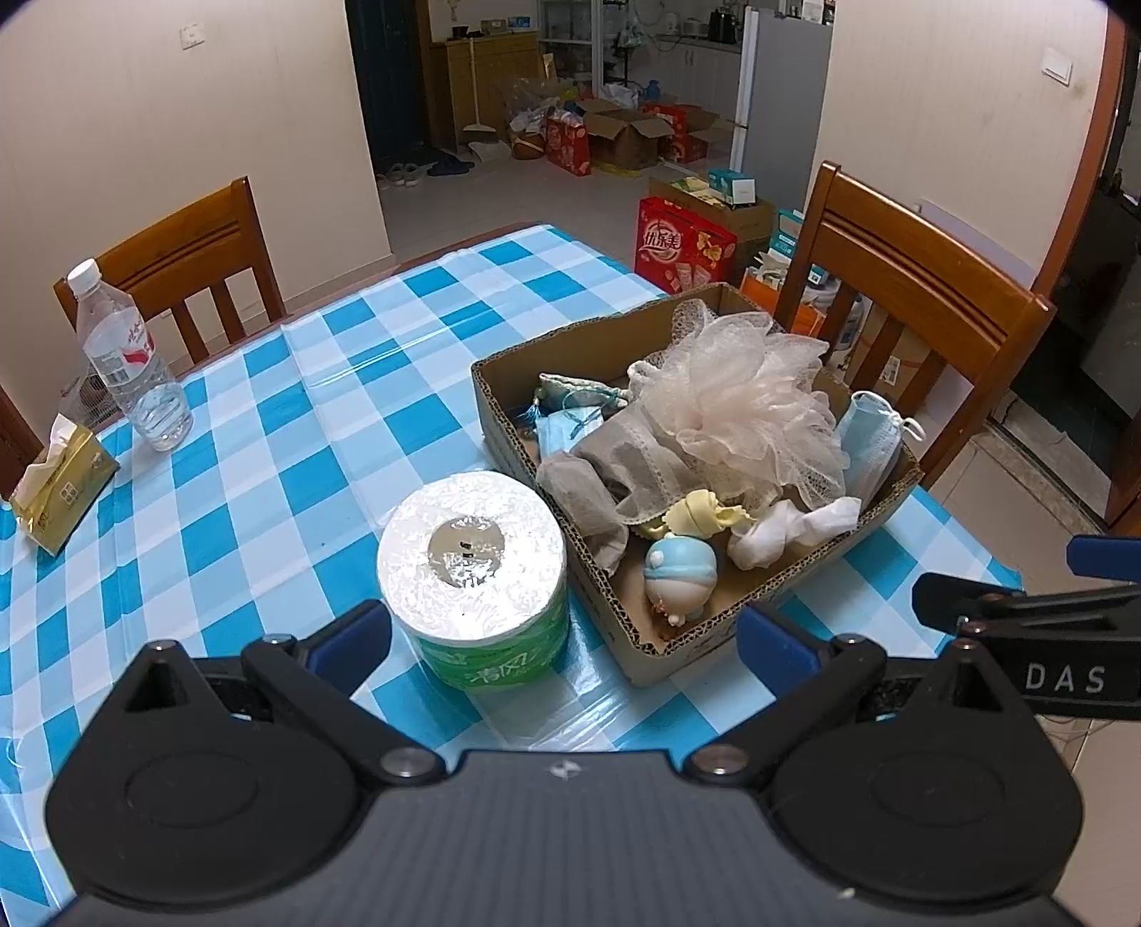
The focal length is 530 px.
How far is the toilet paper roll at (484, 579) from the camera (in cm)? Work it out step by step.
Real size ≈ 9.5 cm
Edges: (380, 586), (565, 574)
Size in the image = sqrt((565 - 380)^2 + (586 - 574)^2) = 185 px
Depth = focal length * real size / size in the image = 530 * 9.5 / 185 = 27.2 cm
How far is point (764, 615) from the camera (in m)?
0.122
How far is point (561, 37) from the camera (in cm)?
300.9
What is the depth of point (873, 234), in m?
0.603
